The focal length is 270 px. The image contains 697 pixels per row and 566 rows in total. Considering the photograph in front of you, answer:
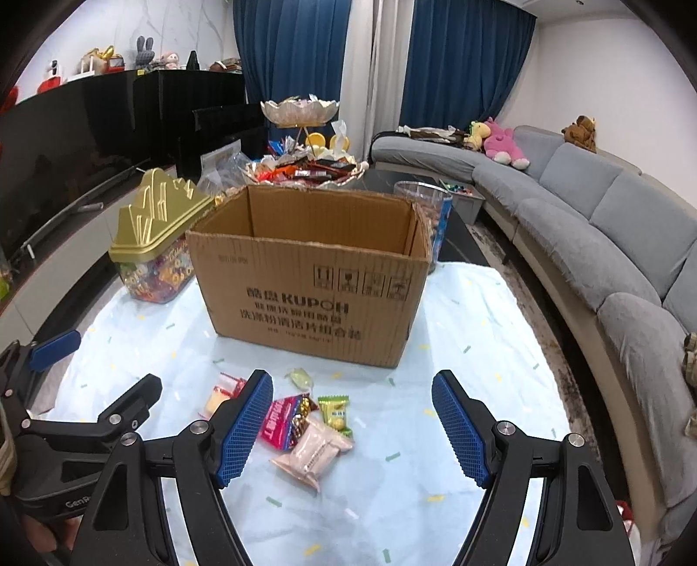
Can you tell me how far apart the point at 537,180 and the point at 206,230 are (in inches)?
88.54

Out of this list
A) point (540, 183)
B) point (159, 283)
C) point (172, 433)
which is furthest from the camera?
point (540, 183)

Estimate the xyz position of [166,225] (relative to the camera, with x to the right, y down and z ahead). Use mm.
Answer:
(-283, -113, 326)

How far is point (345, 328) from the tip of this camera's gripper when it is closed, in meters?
0.14

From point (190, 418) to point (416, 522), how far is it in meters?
0.25

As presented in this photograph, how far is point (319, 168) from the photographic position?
506 millimetres

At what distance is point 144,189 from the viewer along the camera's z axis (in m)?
0.29

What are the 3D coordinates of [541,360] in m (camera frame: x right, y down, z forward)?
(0.275, 0.089, 0.314)

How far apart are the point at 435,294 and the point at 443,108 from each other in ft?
8.46

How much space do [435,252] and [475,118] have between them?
101.33 inches

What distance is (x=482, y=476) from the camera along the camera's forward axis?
0.06 meters

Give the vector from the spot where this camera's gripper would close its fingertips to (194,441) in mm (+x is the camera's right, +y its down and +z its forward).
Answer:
(-50, 8, -65)

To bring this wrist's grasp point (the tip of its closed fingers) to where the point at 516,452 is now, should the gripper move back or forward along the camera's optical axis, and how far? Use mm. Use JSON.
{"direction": "back", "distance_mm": 69}

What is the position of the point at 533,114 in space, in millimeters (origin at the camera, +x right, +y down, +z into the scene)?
(1822, -1866, 1751)

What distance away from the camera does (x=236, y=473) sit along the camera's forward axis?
69mm

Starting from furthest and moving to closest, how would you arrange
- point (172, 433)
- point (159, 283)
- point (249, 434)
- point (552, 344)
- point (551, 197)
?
1. point (551, 197)
2. point (552, 344)
3. point (159, 283)
4. point (172, 433)
5. point (249, 434)

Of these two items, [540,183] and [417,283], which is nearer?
[417,283]

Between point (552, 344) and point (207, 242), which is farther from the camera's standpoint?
point (552, 344)

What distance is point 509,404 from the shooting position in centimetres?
26.6

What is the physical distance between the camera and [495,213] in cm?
138.3

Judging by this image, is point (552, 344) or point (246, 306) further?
point (552, 344)

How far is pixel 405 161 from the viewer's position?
5.589ft

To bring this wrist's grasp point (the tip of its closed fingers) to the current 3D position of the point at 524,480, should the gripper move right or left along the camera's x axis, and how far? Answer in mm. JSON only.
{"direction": "right", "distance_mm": 46}

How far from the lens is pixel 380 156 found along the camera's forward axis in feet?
5.71

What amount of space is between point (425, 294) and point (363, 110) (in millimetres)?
2381

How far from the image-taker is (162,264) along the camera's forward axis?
32.6 cm

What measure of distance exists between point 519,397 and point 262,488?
305 mm
